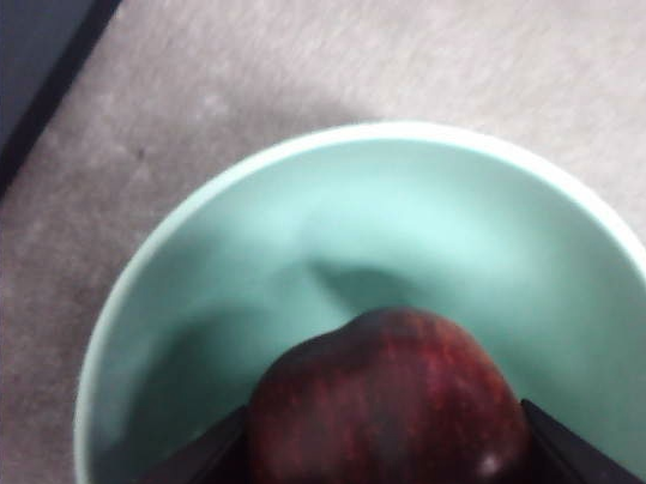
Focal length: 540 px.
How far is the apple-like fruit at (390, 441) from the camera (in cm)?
10.4
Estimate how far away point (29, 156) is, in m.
0.159
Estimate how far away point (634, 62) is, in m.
0.174
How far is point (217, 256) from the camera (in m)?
0.126
